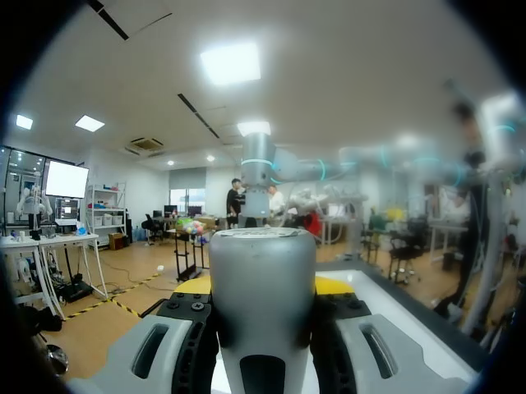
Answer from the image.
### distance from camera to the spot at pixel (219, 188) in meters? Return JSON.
{"value_m": 5.09}

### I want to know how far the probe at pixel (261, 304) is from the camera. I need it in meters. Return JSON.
{"value_m": 0.06}

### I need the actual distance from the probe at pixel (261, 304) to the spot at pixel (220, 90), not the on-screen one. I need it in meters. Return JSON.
{"value_m": 2.55}

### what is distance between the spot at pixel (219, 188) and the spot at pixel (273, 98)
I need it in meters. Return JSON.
{"value_m": 3.42}

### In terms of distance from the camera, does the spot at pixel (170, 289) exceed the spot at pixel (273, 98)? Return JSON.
{"value": false}

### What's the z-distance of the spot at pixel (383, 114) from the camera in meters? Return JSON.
{"value_m": 2.24}

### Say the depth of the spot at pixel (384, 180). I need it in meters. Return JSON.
{"value_m": 4.24}

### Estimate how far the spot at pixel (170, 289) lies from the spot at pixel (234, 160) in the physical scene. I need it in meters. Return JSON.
{"value_m": 4.00}

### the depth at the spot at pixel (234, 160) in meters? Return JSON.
{"value_m": 4.98}

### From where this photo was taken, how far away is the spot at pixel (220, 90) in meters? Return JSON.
{"value_m": 1.96}

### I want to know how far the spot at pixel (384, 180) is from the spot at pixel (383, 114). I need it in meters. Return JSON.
{"value_m": 2.62}

